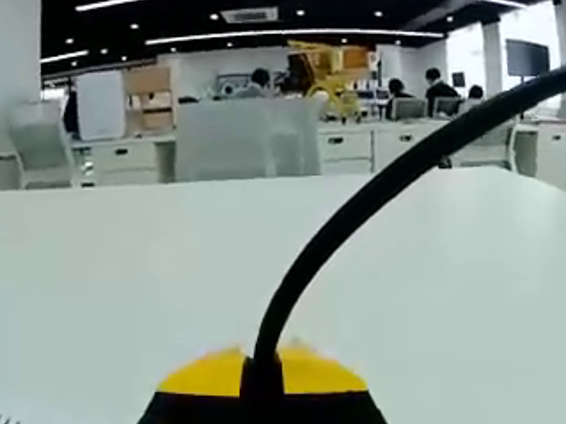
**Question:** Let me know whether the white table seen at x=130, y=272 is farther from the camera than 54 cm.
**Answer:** no

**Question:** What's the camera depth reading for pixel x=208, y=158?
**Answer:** 115.8 cm or so.

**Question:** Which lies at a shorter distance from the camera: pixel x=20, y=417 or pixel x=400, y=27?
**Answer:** That's pixel x=20, y=417.

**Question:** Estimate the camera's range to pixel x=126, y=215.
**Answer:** 50.1 cm.

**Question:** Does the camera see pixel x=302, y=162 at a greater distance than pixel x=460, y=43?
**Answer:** no

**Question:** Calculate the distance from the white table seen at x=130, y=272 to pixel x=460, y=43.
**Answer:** ~644.9 cm

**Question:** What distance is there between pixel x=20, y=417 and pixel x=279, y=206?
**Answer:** About 41.5 cm.

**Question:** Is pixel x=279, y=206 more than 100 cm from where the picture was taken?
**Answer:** no

